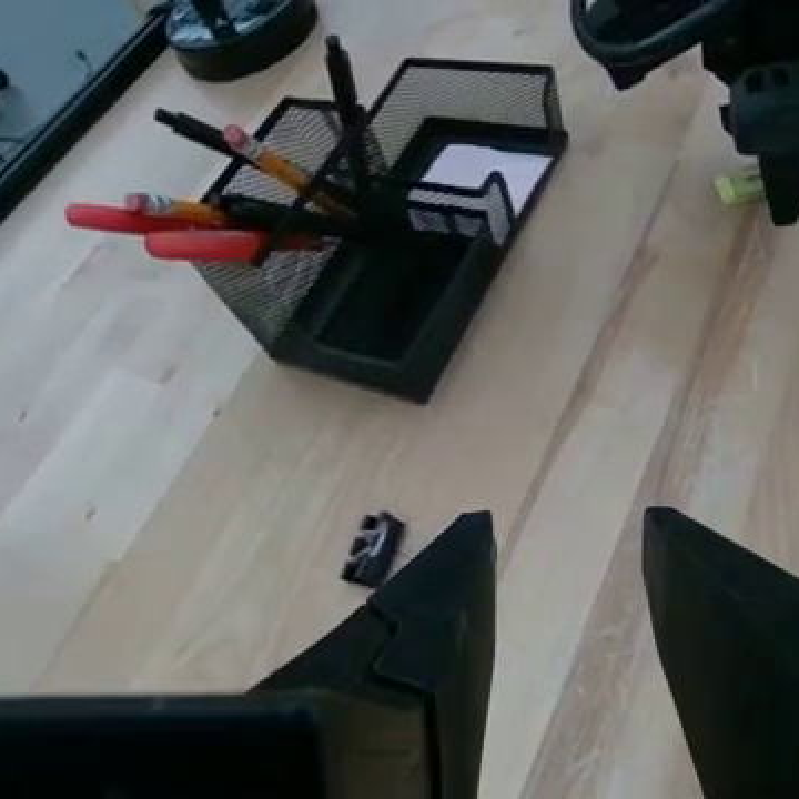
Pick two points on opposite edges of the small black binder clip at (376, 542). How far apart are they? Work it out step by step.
Real size ≈ 3.3 cm
Endpoints: (360, 584), (388, 514)
Apparent size = √((388 − 360)² + (584 − 514)²) = 75 px
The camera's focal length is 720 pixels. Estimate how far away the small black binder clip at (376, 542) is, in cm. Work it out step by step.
Depth = focal length × real size ÷ apparent size = 720 × 3.3 ÷ 75 = 31.7 cm
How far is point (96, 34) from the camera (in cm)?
262.9
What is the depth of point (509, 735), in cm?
28.2
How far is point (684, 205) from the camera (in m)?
0.40
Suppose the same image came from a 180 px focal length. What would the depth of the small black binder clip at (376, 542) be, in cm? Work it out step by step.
Depth = focal length × real size ÷ apparent size = 180 × 3.3 ÷ 75 = 7.9 cm
